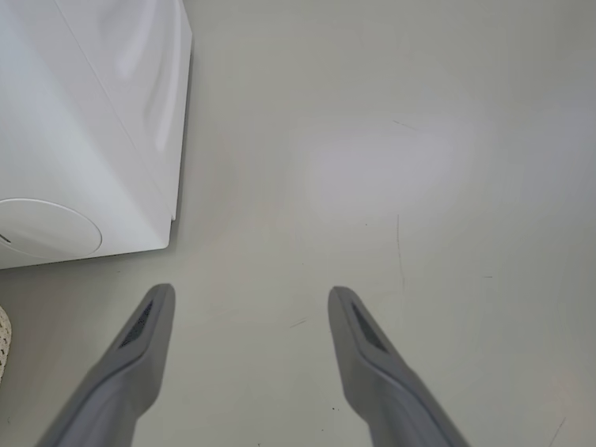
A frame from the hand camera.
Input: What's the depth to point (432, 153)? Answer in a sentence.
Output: I'd estimate 0.451 m.
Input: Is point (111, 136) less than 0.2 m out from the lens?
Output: no
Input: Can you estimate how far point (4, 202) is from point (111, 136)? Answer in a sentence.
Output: I get 0.118 m.
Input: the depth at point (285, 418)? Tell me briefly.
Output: Approximately 0.309 m.
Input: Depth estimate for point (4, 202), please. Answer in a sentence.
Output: The depth is 0.297 m.
